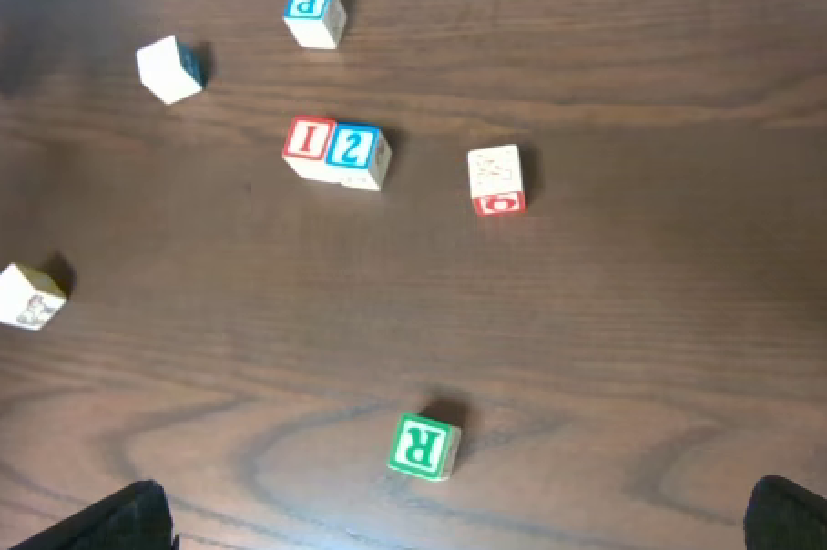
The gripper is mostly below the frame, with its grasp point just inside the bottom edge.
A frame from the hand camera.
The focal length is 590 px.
Which of the white block located at [24, 295] or the red-edged block located at [312, 130] is nearest the gripper's fingertips? Answer in a sentence. -> The hand is nearer to either the white block located at [24, 295] or the red-edged block located at [312, 130], and that one is the red-edged block.
How far off is the green-edged cube from the hand's fingertips in inches? Answer in a sentence. -> Distance from the claw tips to the green-edged cube is estimated at 8.7 inches.
